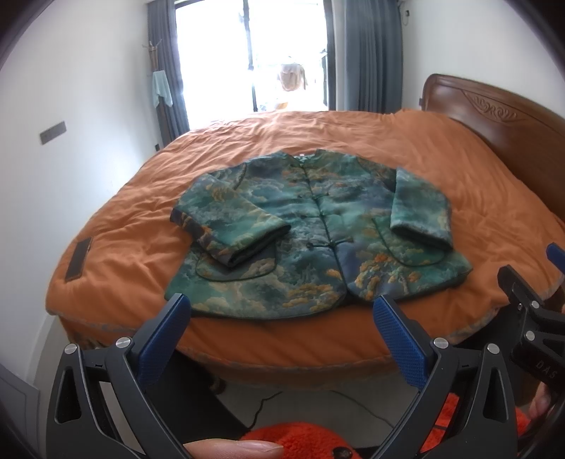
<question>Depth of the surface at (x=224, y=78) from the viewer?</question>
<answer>Close to 2.287 m.</answer>
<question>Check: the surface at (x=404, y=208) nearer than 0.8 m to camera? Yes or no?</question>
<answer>yes</answer>
